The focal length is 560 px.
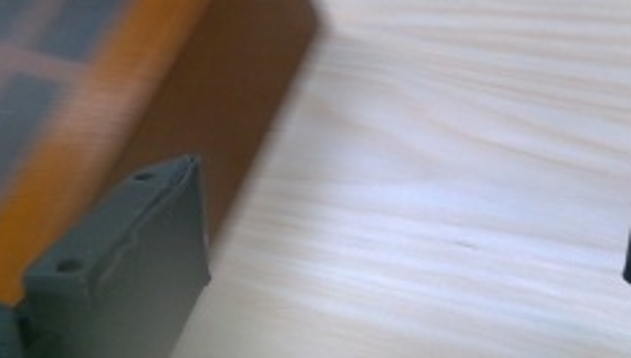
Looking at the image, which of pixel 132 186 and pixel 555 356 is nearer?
pixel 132 186

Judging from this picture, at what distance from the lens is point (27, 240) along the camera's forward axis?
5.08 inches

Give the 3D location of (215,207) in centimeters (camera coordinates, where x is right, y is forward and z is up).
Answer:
(-3.2, 18.3, -0.9)

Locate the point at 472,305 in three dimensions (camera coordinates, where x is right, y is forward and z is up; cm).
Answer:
(4.4, 15.5, -3.5)

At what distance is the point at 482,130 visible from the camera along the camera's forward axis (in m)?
0.17

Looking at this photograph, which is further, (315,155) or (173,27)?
(315,155)

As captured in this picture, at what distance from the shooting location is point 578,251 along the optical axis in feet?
0.50

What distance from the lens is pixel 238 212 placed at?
7.54 inches

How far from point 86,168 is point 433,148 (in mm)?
101

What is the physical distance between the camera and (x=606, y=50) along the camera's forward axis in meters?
0.17

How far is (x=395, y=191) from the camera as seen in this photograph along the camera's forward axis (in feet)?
0.58

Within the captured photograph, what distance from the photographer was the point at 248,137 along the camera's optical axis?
0.620ft

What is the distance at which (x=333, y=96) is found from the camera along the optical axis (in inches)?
7.78

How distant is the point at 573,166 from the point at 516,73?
37 millimetres

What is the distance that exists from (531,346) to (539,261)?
0.02 m

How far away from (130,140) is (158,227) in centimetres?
7.2
